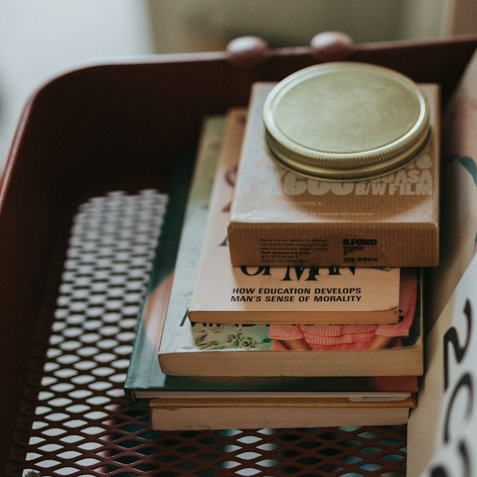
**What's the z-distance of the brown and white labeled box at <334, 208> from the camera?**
22.8 inches

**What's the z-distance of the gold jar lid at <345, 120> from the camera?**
24.0 inches

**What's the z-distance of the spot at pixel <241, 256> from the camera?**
23.2 inches

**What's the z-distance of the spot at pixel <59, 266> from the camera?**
26.8 inches

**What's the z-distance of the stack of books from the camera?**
22.8 inches

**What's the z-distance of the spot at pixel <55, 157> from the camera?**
27.1 inches

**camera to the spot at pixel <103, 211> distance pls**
28.0 inches

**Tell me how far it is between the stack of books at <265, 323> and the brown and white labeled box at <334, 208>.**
2.8 inches

